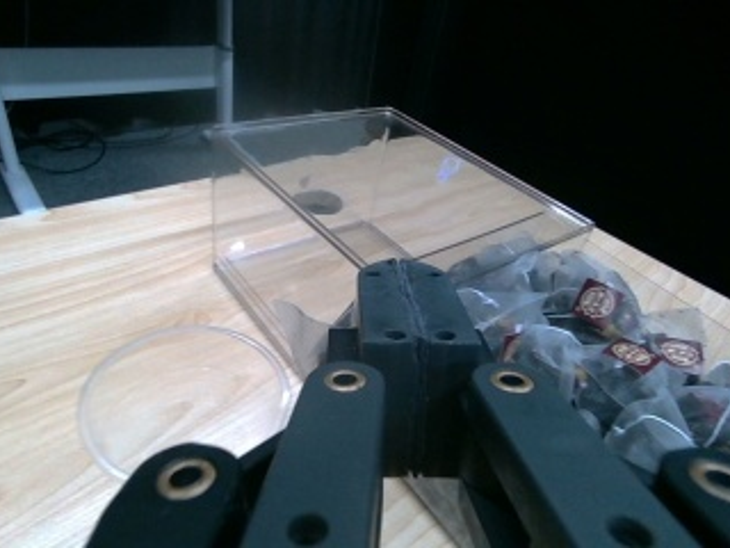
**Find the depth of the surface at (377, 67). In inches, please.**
54.5

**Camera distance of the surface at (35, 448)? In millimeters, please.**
237

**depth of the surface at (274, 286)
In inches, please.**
11.7

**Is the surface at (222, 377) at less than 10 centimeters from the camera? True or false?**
False

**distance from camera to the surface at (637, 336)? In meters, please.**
0.251

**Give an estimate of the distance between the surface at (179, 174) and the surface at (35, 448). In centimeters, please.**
154.6

